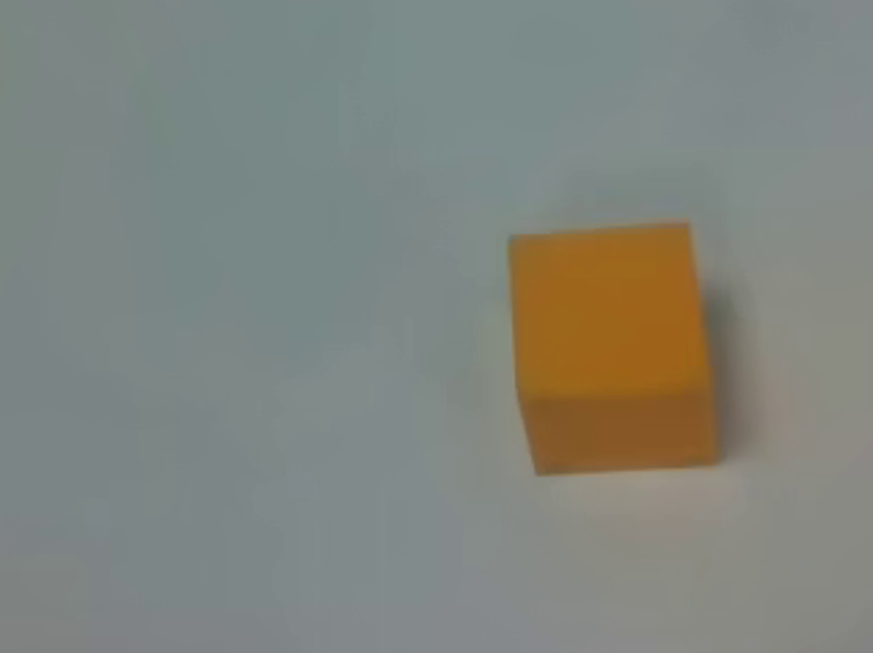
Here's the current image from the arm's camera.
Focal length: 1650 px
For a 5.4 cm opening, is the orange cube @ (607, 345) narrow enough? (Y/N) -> Y
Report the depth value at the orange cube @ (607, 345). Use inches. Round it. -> 14 in
